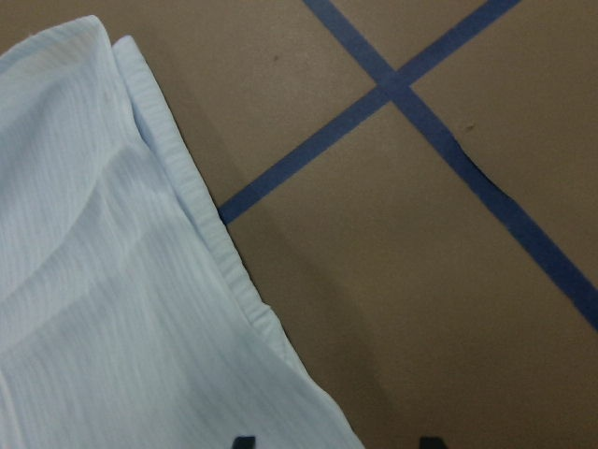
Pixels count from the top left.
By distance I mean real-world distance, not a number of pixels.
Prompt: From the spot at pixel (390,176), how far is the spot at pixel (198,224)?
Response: Looks like 3.4 inches.

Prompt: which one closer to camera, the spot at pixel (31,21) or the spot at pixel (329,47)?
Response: It's the spot at pixel (329,47).

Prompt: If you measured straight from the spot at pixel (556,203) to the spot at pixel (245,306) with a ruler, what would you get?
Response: ~5.2 inches

